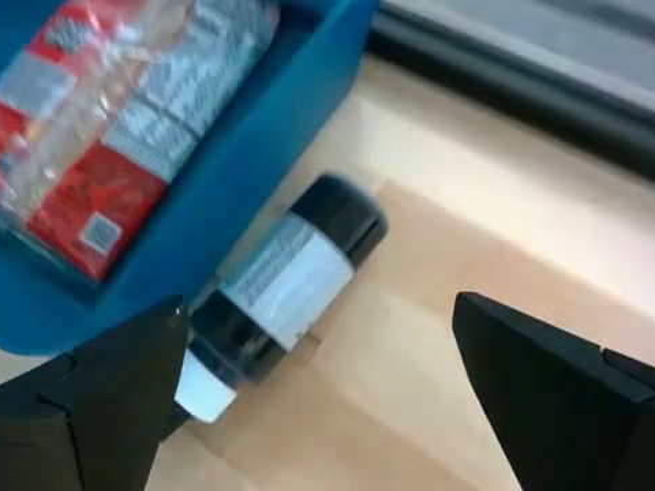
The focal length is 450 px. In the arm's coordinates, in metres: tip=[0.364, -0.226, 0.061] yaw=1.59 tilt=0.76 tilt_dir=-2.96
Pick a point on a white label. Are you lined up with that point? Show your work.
White label: at (284, 285)
Spot straight below the gripper: (343, 355)
Gap right in the picture ~ -0.018 m
Gap up in the picture ~ 0.019 m
Picture right, in the arm's axes = (cos(yaw), sin(yaw)) = (cos(1.59), sin(1.59)) = (-0.019, 1.000)
Picture up, in the arm's axes = (-sin(yaw), cos(yaw)) = (-1.000, -0.019)
Move = gap right * picture right + gap up * picture up = -0.018 * (-0.019, 1.000) + 0.019 * (-1.000, -0.019) = (-0.019, -0.018) m
New position = tip + move = (0.364, -0.226) + (-0.019, -0.018) = (0.345, -0.244) m
Length of the move = sqrt((-0.019)**2 + (-0.018)**2) = 0.026 m
Lined up (within 0.02 m)? 0.026 >= 0.02, so no
